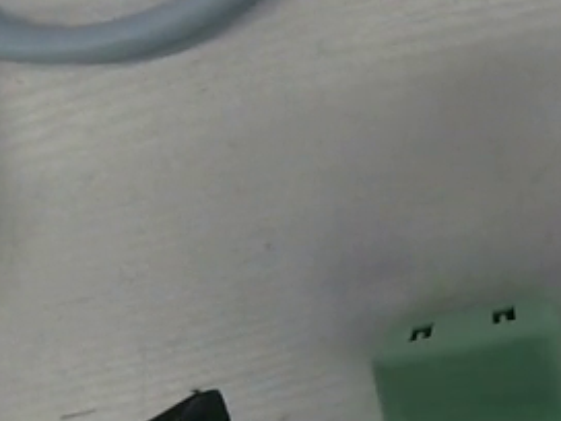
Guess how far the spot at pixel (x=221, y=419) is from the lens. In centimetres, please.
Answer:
15.0 centimeters
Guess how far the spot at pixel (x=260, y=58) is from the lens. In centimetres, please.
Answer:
18.0 centimeters
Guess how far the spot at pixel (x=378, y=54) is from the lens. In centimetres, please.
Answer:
17.4 centimeters
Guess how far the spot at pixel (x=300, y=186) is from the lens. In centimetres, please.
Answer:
18.3 centimeters
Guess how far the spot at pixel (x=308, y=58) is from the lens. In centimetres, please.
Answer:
17.8 centimeters
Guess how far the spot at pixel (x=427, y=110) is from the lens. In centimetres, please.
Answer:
17.4 centimeters
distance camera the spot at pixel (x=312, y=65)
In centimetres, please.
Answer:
17.8 centimeters
